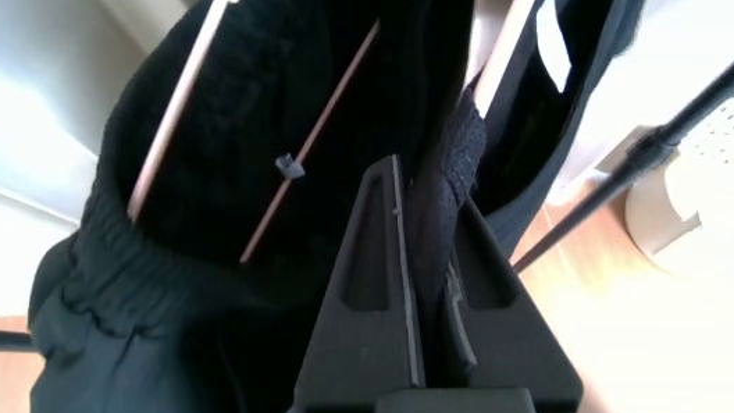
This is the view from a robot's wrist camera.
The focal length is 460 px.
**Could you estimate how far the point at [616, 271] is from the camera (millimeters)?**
Depth: 1234 mm.

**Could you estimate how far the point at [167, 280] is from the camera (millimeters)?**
Depth: 152 mm.

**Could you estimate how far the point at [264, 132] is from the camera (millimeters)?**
Depth: 246 mm.

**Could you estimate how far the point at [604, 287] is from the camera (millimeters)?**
Depth: 1222 mm.

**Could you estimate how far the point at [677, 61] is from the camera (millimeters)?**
Depth: 692 mm.

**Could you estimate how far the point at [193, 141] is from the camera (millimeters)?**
Depth: 205 mm.

